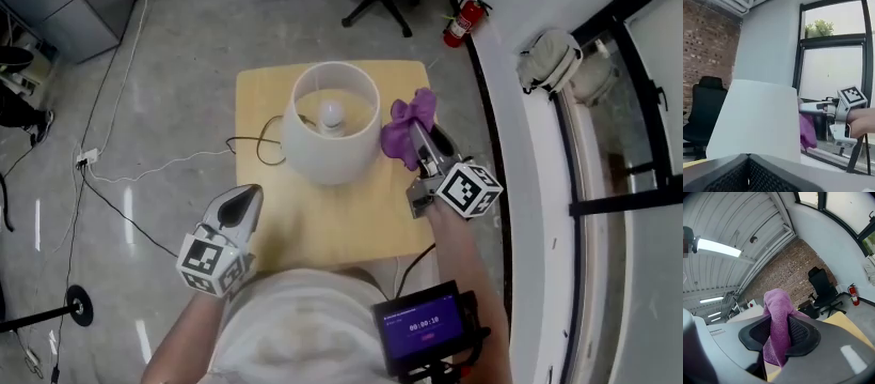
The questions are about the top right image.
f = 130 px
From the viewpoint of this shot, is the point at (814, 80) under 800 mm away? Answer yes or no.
No.

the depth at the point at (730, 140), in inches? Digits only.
7.7

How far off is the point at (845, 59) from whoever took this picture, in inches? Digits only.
60.0

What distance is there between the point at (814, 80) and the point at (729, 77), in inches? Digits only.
57.4

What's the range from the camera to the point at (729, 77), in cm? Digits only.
218.7

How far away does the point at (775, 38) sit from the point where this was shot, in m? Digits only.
1.790

